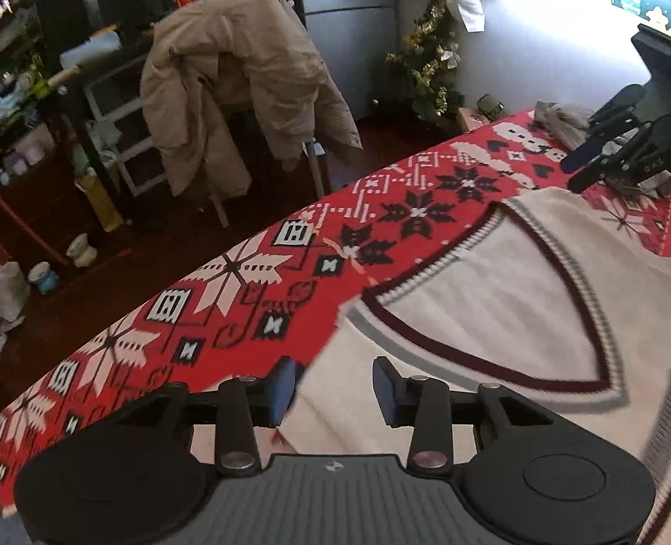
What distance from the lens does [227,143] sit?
2.791ft

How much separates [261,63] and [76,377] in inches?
29.44

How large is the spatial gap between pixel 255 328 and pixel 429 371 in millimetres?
124

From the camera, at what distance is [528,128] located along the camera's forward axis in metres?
0.412

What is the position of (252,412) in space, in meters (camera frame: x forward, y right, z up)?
(0.083, -0.023, -0.039)

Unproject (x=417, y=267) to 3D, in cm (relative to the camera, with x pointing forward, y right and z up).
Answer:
(25.0, 6.4, 0.5)

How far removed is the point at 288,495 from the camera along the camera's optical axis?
4.8 cm

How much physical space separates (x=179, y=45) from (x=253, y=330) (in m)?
0.732

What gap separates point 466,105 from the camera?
128.7 centimetres

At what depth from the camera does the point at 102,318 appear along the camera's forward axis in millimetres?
921

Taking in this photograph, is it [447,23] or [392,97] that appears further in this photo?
[392,97]

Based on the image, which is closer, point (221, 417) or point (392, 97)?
point (221, 417)

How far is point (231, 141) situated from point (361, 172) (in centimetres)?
55.1

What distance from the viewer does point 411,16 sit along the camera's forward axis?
1136mm

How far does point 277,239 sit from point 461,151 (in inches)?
10.00

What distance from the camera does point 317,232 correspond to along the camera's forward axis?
292mm

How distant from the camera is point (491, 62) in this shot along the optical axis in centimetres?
104.9

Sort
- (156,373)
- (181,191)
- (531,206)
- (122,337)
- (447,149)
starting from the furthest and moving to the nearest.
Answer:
(181,191) → (447,149) → (531,206) → (122,337) → (156,373)

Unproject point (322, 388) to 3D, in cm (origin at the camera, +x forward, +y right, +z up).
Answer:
(18.7, -0.8, -6.9)

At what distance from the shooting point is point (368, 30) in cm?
119.0

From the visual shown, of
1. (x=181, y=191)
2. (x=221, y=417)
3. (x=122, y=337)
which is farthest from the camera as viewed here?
(x=181, y=191)

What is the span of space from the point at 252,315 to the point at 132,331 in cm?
10.9

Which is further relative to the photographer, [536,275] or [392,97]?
[392,97]
